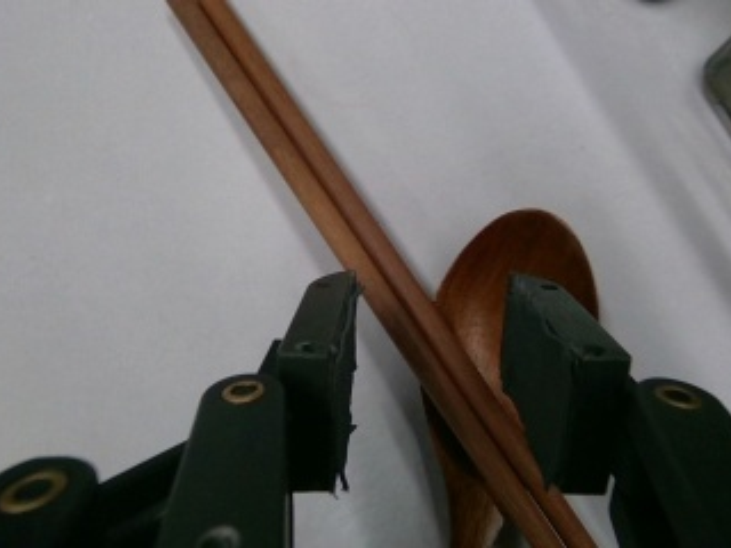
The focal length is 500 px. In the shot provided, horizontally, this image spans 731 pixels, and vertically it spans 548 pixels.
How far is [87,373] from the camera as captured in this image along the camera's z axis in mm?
128

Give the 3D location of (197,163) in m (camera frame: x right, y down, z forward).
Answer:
(-0.048, -0.032, 0.143)

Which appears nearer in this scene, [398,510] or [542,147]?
[398,510]

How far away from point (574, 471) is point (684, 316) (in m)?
0.081

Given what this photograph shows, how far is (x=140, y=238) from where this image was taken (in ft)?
0.451

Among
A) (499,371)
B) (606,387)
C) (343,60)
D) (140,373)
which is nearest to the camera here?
(606,387)

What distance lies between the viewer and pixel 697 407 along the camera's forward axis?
0.063 meters

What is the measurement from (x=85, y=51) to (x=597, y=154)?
157 mm

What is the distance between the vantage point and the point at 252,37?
0.154m

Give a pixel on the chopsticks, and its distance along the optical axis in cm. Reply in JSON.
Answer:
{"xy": [355, 245], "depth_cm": 12.5}

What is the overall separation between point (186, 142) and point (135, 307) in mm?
49

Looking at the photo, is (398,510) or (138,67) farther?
(138,67)

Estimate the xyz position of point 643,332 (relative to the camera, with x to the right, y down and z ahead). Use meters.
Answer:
(0.073, 0.015, 0.128)

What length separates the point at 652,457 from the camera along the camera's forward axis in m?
0.059

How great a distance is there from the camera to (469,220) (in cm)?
13.7

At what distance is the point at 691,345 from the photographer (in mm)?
126

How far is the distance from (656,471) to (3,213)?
163 mm

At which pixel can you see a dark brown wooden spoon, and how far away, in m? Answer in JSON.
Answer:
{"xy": [521, 245], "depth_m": 0.105}

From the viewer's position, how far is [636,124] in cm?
14.4
